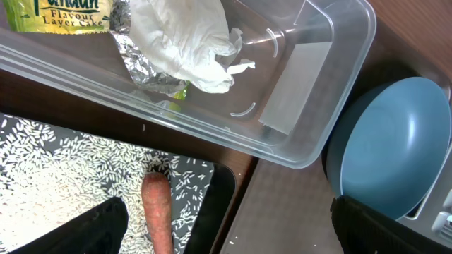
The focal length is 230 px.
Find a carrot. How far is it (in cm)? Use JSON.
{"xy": [156, 188], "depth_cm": 21.1}
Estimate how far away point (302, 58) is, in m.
0.224
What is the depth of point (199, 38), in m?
0.154
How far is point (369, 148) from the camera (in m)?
0.337
